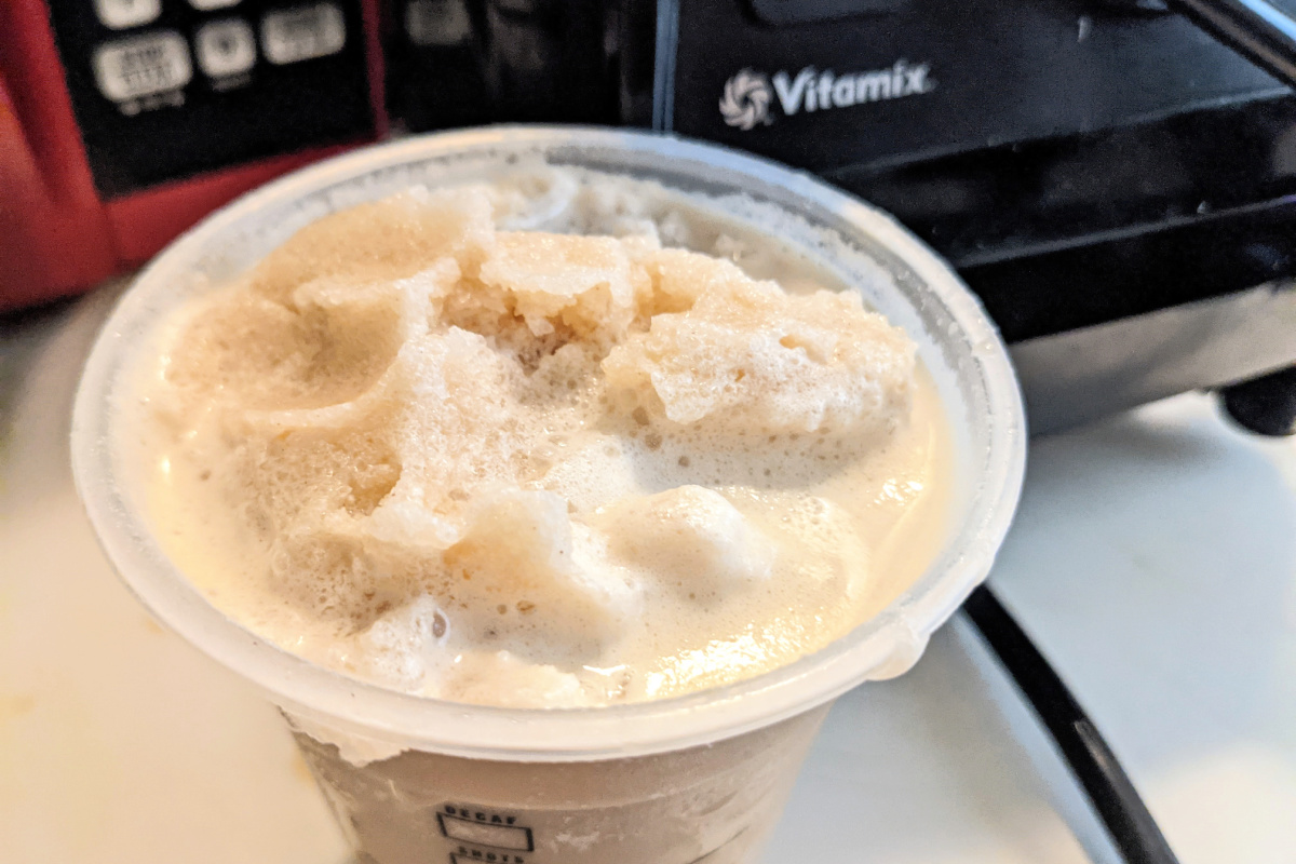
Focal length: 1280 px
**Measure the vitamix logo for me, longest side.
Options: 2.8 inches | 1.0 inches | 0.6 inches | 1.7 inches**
1.7 inches

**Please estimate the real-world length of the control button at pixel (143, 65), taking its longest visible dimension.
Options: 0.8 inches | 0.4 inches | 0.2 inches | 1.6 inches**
0.8 inches

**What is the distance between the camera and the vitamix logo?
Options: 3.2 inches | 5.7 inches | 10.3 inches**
10.3 inches

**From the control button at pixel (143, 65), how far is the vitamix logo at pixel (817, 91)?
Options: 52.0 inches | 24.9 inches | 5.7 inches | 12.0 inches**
5.7 inches

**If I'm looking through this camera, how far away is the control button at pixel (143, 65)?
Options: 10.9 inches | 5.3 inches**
10.9 inches

